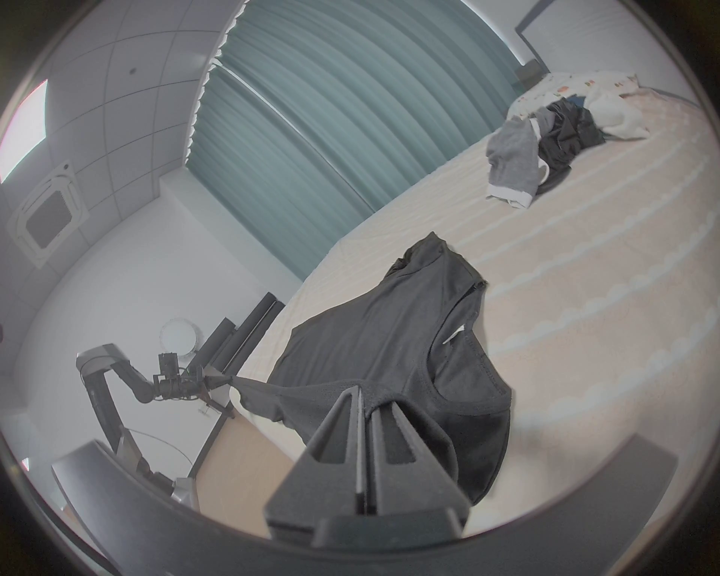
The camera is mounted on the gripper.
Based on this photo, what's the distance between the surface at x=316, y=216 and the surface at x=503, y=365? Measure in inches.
It's about 82.2in.
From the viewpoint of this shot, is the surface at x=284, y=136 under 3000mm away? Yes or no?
yes
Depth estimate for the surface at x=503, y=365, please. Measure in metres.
I'd say 0.148m.
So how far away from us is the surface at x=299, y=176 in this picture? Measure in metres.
1.691m or so.
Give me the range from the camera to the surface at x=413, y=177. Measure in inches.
Close to 52.6in.
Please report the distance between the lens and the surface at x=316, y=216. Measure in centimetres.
197.3cm, roughly.
